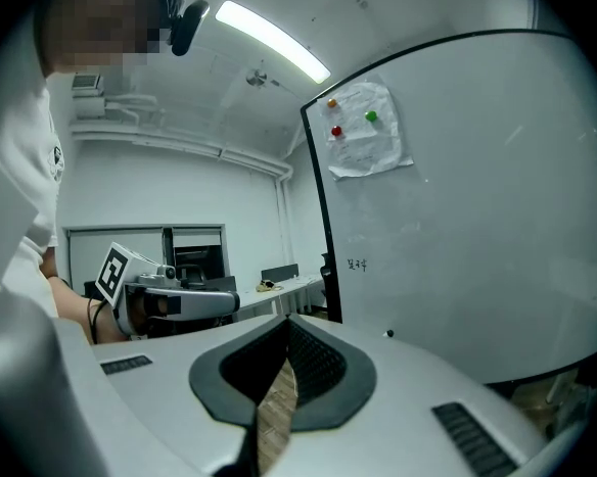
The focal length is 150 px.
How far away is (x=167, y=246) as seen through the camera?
5.355ft

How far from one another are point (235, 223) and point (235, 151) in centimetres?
109.3

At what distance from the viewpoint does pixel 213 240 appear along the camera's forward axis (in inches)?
83.24

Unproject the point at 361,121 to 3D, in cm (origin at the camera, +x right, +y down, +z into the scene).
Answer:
(16.7, -30.7, 33.4)

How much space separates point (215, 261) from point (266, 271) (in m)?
0.791

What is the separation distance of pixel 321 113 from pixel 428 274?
0.524 m

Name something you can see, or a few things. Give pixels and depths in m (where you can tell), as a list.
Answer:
- paper sheet [365,135]: 0.334 m
- whiteboard [475,237]

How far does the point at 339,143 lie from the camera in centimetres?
38.0

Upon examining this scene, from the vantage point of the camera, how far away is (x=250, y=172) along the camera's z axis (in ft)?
8.540

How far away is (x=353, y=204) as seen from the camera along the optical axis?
0.373 meters

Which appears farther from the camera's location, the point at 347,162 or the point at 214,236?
the point at 214,236

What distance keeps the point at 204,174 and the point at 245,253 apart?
139.6cm

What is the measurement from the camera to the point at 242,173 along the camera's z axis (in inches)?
97.66

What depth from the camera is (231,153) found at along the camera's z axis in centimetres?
203.0

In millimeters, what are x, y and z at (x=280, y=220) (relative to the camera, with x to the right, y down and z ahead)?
(-340, -352, 2908)

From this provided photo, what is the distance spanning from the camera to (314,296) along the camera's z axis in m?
2.846

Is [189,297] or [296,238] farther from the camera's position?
[296,238]

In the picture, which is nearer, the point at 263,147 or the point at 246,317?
the point at 246,317
